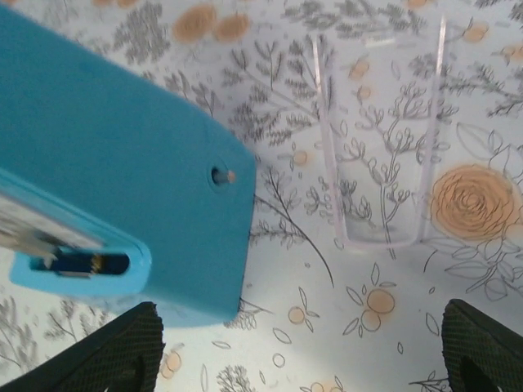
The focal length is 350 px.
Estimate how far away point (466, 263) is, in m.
0.160
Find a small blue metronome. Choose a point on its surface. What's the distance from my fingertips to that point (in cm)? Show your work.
Where the fingertips would meet: pixel (304, 323), depth ≈ 9.5 cm
Small blue metronome: pixel (101, 175), depth ≈ 12.2 cm
Ahead = object depth - fingertip depth = 12.2 - 9.5 = 2.7 cm
Right of the fingertips ≈ -7.0 cm
Down from the fingertips ≈ -4.2 cm
Distance = √(ahead² + right² + down²) = √(2.7² + (-7.0)² + (-4.2)²) = 8.6 cm
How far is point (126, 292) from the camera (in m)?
0.136
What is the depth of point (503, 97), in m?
0.183
